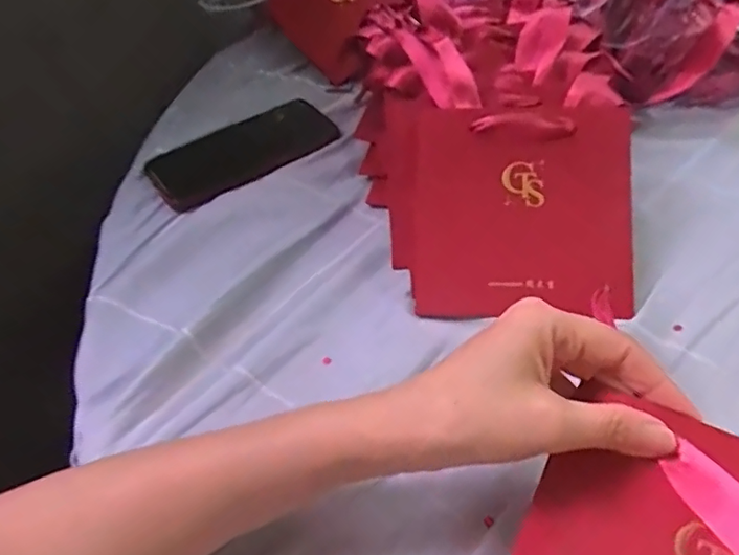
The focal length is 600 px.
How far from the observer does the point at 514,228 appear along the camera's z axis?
0.397 metres

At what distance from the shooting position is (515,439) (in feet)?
0.777

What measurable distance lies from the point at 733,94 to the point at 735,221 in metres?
0.160

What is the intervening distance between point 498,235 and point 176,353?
222 mm

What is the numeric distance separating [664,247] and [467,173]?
0.152m

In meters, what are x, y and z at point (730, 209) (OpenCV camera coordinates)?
(0.271, -0.051, 0.449)

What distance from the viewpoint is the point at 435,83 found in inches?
16.23

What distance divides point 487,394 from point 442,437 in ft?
0.080

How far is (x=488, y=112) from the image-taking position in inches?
15.99

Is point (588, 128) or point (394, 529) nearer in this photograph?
point (394, 529)

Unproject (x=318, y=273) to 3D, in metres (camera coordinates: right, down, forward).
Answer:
(-0.036, -0.003, 0.427)

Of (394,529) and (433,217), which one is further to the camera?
(433,217)

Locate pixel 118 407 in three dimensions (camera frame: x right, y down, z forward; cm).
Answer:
(-15.4, 8.0, 36.7)

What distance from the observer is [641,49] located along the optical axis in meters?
0.524

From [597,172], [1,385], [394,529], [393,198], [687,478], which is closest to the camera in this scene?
[687,478]

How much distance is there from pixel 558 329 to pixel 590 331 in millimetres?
14

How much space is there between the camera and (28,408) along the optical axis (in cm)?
73.7

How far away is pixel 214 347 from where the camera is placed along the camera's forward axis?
0.388 metres

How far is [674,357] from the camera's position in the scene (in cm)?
36.0

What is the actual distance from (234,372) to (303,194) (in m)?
0.178

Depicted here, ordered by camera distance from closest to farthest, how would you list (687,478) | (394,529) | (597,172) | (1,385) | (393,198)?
(687,478)
(394,529)
(597,172)
(393,198)
(1,385)

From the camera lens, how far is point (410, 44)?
42.8cm

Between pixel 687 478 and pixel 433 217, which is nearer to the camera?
pixel 687 478
